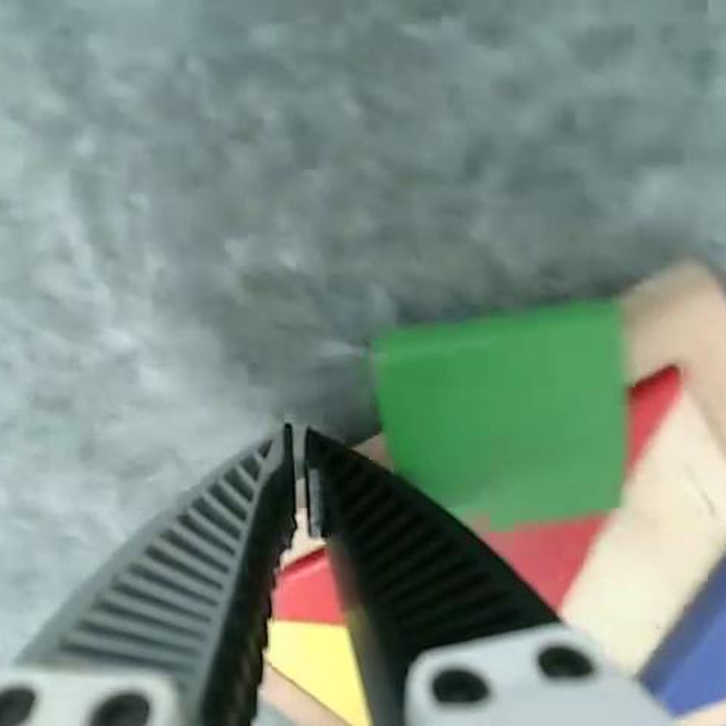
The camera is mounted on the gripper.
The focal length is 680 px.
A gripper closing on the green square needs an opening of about 4 centimetres.
